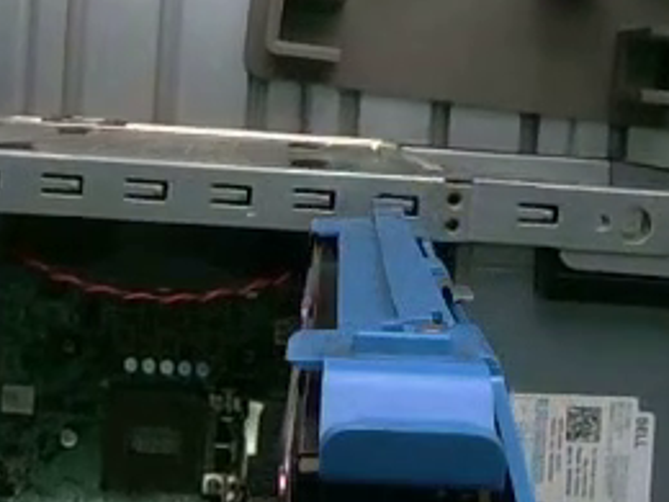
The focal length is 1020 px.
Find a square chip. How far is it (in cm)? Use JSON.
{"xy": [155, 428], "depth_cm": 42.2}
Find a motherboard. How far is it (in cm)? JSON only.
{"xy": [11, 395], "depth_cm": 41.9}
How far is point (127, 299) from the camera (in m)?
0.421
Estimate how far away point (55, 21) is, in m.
0.434
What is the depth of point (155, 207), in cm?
26.7
